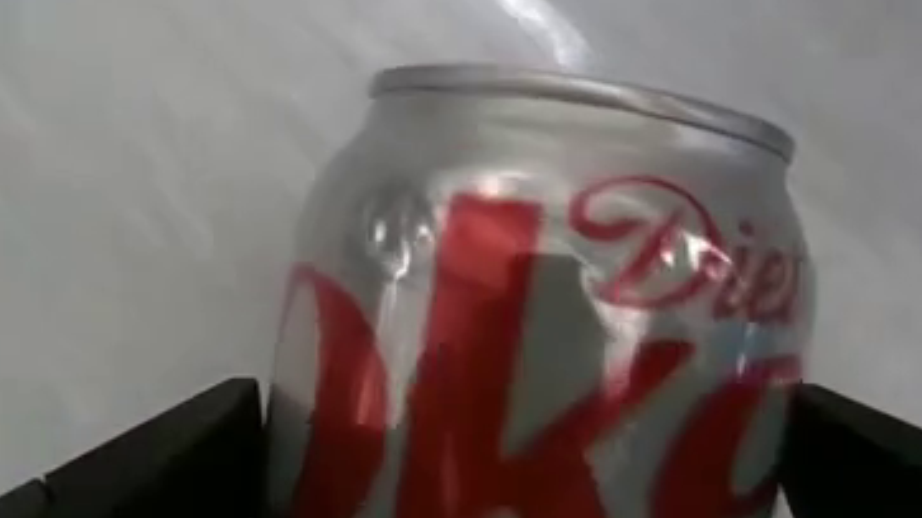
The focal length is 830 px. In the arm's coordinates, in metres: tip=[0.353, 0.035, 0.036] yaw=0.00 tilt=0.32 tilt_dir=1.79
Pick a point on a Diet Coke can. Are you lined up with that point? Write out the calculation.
Diet Coke can: pixel (552, 300)
Going straight down, the gripper lands at: (524, 414)
Error right in the picture ≈ 0.003 m
Error up in the picture ≈ 0.017 m
Picture right, in the arm's axes = (cos(yaw), sin(yaw)) = (cos(0.00), sin(0.00)) = (1.000, 0.000)
Picture up, in the arm's axes = (-sin(yaw), cos(yaw)) = (0.000, 1.000)
Move = error right * picture right + error up * picture up = 0.003 * (1.000, 0.000) + 0.017 * (0.000, 1.000) = (0.003, 0.017) m
Target = tip + move = (0.353, 0.035) + (0.003, 0.017) = (0.356, 0.052) m
Distance to move = sqrt(0.003^2 + 0.017^2) = 0.017 m
Lined up (within 0.02 m)? 0.017 < 0.02, so yes
